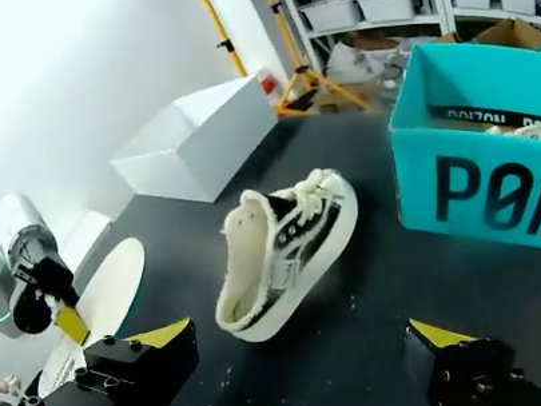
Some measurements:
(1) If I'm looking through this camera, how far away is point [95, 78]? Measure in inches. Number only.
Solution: 52.2
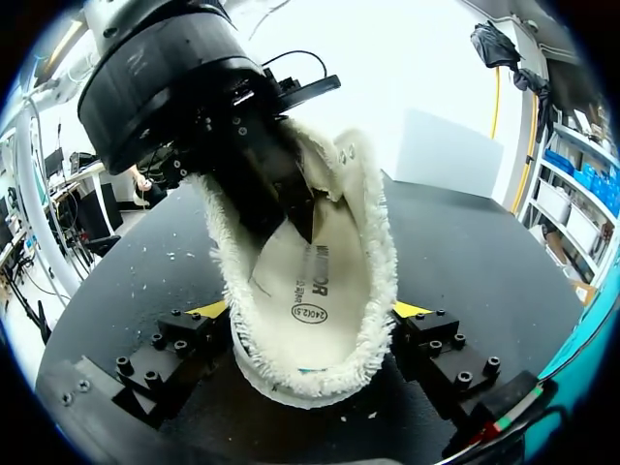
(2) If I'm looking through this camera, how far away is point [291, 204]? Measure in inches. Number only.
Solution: 5.2
